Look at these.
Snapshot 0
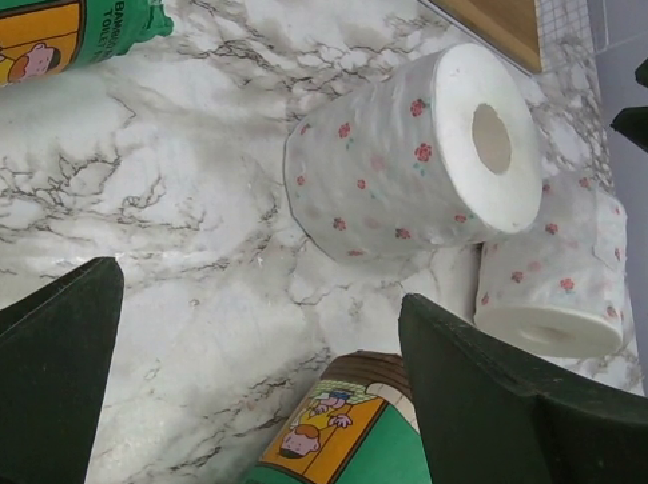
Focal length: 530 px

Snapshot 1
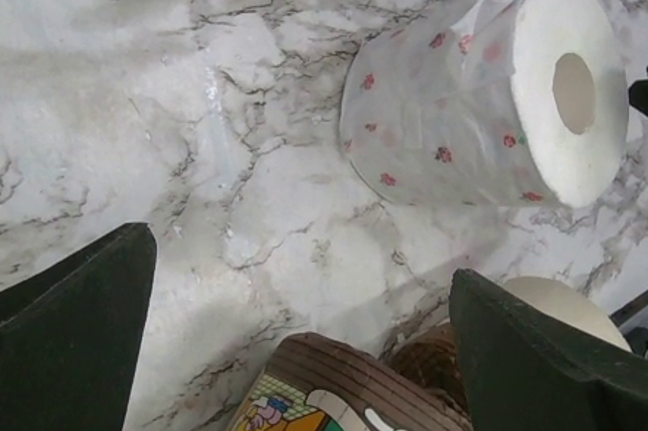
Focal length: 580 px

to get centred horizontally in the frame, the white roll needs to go left.
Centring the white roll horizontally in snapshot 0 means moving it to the left.
